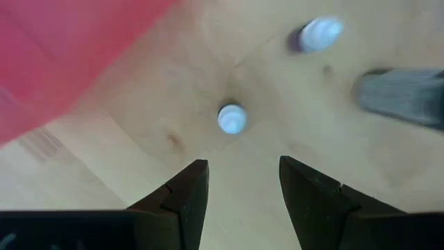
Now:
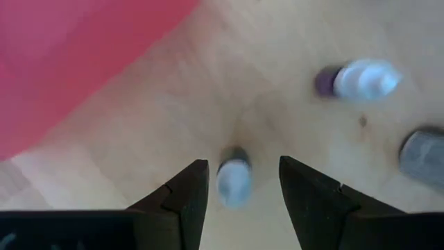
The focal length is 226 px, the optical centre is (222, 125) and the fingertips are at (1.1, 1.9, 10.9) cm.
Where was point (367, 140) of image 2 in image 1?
[331, 84]
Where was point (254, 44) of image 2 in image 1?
[236, 14]
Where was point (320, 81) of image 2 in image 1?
[291, 39]
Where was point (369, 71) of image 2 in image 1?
[320, 25]
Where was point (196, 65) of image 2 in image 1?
[191, 35]
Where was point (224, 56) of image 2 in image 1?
[212, 25]
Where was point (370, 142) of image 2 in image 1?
[333, 85]
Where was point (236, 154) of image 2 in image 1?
[230, 104]
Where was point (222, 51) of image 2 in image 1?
[210, 21]
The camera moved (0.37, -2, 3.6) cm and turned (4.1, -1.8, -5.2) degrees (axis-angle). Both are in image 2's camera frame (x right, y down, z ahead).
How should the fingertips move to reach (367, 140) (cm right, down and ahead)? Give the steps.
Match in image 1: (331, 84)
Lens distortion: small
Corrected for the turn = (331, 84) rotated by (-4.1, 1.8, 5.2) degrees = (341, 110)
Shift in y = 110 - 140 = -30 px
Pixels from centre = 110 - 125 = -15 px
Depth = (focal length · move down - pixels from centre · move ahead) / shift = (226 · (-2) - (-15) · 3.6) / (-30) = (-452 - (-54)) / (-30) = -398 / (-30) = 13.3 cm
Right of the camera = (x - centre x) · depth / focal length = (367 - 222) · 13.3 / 226 = 8.5 cm
Down from the camera = (y - centre y) · depth / focal length = (140 - 125) · 13.3 / 226 = 0.9 cm
Offset = (right, down, depth) - fingertips = (8.5, 0.9, 13.3) - (1.1, 1.9, 10.9) = (7.4, -1.0, 2.4) cm
Between the fingers? no
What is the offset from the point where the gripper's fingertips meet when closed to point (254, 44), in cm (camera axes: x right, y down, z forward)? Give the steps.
Match in image 1: (236, 14)
Lens distortion: small
Corrected for the turn = (236, 14) rotated by (-4.1, 1.8, 5.2) degrees = (252, 35)
Shift in y = 35 - 44 = -9 px, too small to triangulate
Depth ≈ 12.6 cm
Right of the camera = (x - centre x) · depth / focal length = (254 - 222) · 12.6 / 226 = 1.8 cm
Down from the camera = (y - centre y) · depth / focal length = (44 - 125) · 12.6 / 226 = -4.5 cm
Offset = (right, down, depth) - fingertips = (1.8, -4.5, 12.6) - (1.1, 1.9, 10.9) = (0.7, -6.4, 1.7) cm
Between the fingers? no
